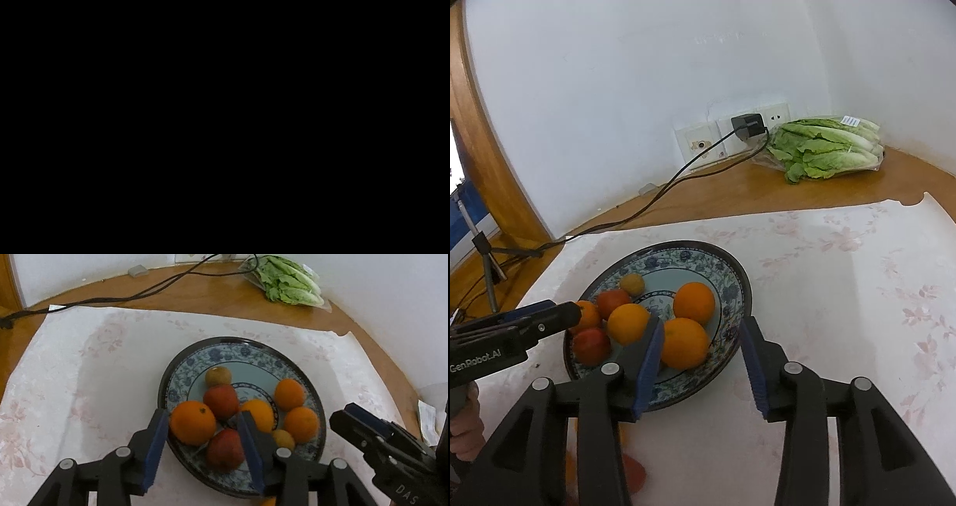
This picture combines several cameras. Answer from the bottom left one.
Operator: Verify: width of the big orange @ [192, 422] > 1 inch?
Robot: yes
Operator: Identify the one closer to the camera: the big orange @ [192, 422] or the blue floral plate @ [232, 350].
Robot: the big orange
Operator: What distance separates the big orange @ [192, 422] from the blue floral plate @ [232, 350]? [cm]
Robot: around 11.7 centimeters
